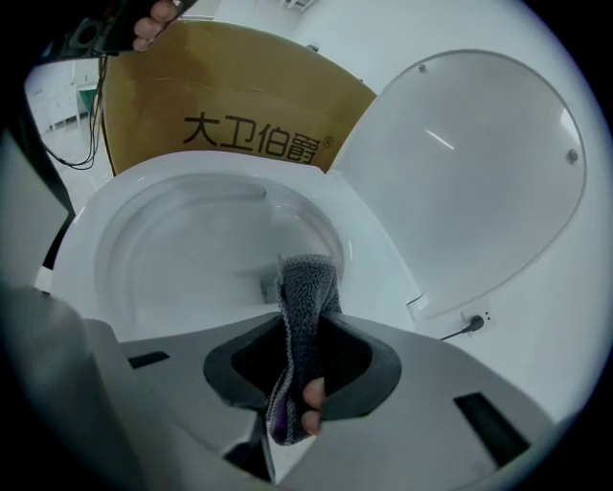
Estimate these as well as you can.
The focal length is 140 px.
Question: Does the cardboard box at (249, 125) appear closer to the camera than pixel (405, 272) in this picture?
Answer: No

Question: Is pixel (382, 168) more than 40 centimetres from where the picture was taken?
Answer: No

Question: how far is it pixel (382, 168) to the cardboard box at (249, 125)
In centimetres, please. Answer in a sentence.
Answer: The straight-line distance between pixel (382, 168) and the cardboard box at (249, 125) is 30.4 centimetres.

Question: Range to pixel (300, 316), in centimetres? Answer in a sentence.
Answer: Seen from the camera, pixel (300, 316) lies at a depth of 9.3 centimetres.

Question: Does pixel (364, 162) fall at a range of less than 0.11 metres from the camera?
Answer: No

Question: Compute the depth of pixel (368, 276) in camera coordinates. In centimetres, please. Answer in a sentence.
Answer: Pixel (368, 276) lies at roughly 16.6 centimetres from the camera.

